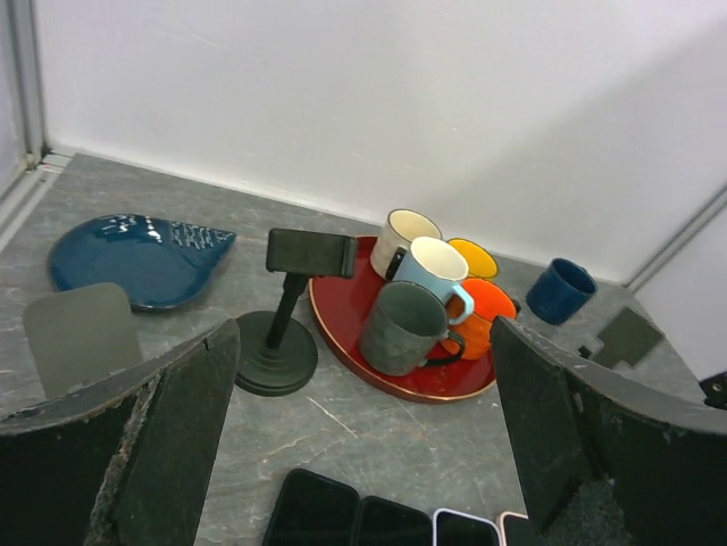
### Depth-wise, how much farther is point (469, 51) than point (685, 479)?
1. 90.6 centimeters 2. 59.9 centimeters
2

### Let me know the depth of point (404, 518).
1. 42.4 centimeters 2. 83.2 centimeters
1

### What is the Euclidean distance between point (183, 116) and point (441, 411)?
1. 56.3 centimeters 2. 35.4 centimeters
1

### How far from point (167, 43) is point (483, 521)?
1. 70.5 centimeters 2. 330.1 centimeters 3. 197.4 centimeters 4. 118.0 centimeters
1

### Check which of point (183, 116) and point (483, 521) is farther from the camera.
1. point (483, 521) 2. point (183, 116)
2

### Looking at this photo, what's the depth of point (441, 411)?
1. 158.1 centimeters 2. 54.8 centimeters 3. 268.6 centimeters 4. 93.1 centimeters
2

